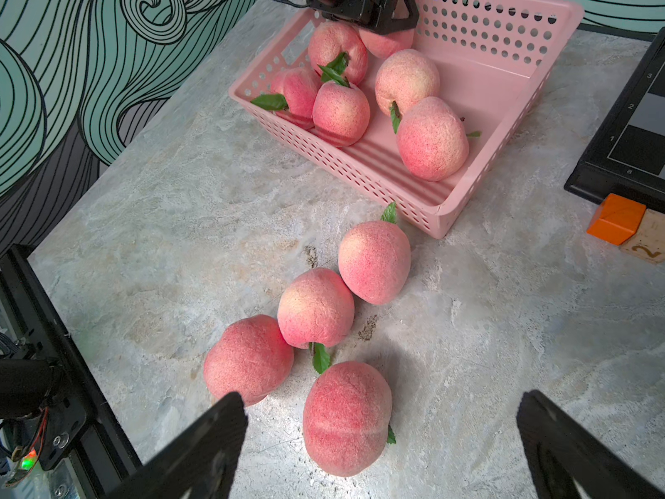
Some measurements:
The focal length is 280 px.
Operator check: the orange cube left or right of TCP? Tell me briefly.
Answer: Looks like right.
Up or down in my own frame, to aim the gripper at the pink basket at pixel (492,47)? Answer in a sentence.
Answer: Move up.
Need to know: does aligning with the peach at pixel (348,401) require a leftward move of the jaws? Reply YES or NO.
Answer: YES.
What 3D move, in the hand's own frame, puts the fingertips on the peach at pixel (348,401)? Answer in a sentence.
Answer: You'd move 21 mm left, 109 mm down and 82 mm forward.
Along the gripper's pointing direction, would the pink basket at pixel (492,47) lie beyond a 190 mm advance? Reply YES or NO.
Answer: YES.
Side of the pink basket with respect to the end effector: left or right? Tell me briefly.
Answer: My answer: right.
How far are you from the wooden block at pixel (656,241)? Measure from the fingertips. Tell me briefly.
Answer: Looks like 279 mm.
